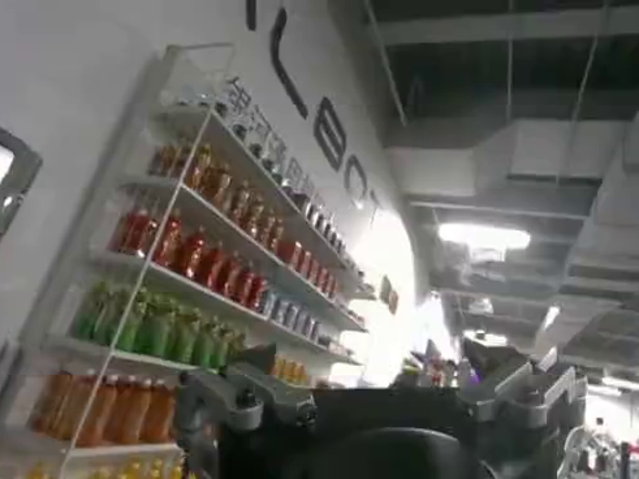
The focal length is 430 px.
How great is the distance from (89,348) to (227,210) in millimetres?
833

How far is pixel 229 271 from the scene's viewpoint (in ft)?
7.355

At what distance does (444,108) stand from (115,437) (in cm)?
443.0

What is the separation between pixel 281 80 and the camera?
289.0 cm

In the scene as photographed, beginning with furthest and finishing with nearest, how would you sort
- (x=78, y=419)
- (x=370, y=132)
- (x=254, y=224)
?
(x=370, y=132), (x=254, y=224), (x=78, y=419)

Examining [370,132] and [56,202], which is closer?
[56,202]

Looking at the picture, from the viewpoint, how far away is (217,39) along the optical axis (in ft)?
7.566

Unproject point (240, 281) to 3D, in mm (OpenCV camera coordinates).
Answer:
(-415, 224, 2316)

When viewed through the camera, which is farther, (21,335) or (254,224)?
(254,224)

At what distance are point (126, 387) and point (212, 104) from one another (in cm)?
118.3

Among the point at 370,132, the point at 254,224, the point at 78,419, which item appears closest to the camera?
the point at 78,419

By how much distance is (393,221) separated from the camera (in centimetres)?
558.1

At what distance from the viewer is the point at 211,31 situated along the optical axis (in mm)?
2260

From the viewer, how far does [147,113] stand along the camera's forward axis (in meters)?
1.891

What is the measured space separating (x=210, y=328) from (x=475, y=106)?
385.5 cm

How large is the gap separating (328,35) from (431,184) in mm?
2534

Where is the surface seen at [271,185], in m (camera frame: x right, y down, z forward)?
(-0.252, -0.286, 2.331)

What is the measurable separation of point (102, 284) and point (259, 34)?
5.547 feet

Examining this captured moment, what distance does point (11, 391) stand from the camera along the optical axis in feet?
5.184

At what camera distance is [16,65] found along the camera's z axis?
1.514m

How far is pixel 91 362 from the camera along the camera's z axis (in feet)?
5.614

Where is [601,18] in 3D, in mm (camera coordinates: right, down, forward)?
(2118, -1655, 3075)

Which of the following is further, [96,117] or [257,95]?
[257,95]
